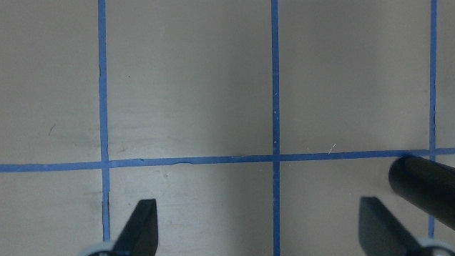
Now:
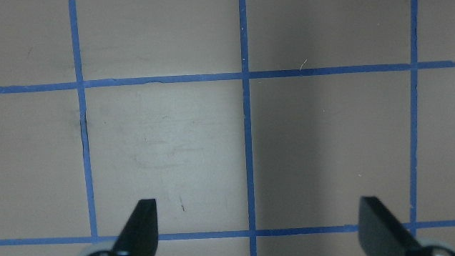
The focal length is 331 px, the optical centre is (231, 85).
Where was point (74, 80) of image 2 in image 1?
[99, 159]
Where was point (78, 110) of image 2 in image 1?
[101, 191]
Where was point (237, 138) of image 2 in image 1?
[266, 221]
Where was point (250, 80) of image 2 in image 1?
[281, 162]
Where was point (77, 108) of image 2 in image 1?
[100, 189]
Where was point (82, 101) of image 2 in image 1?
[106, 181]
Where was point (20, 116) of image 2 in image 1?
[35, 196]
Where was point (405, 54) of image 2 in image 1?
[424, 141]
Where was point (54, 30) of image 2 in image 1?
[81, 107]
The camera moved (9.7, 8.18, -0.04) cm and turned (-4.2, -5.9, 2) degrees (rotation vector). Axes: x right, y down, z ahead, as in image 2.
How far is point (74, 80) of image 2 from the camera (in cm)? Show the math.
Same point in image 1: (99, 159)
Lens distortion: small
Without the rotation = (99, 159) rotated by (4.2, 5.9, -2) degrees = (141, 136)
Disparity in x = 141 − 74 = 67 px
Pixels from centre = 141 − 231 = -90 px
Depth = (focal length × move right − pixels from centre × move ahead) ÷ disparity = (331 × 9.7 − (-90) × (-0.04)) ÷ 67 = (3210.7 − 3.6) ÷ 67 = 3207.1 ÷ 67 = 47.9 cm
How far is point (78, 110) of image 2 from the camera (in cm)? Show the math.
Same point in image 1: (101, 191)
Lens distortion: small
Without the rotation = (101, 191) rotated by (4.2, 5.9, -2) degrees = (144, 165)
Disparity in x = 144 − 78 = 66 px
Pixels from centre = 144 − 231 = -87 px
Depth = (focal length × move right − pixels from centre × move ahead) ÷ disparity = (331 × 9.7 − (-87) × (-0.04)) ÷ 66 = (3210.7 − 3.48) ÷ 66 = 3207.22 ÷ 66 = 48.6 cm
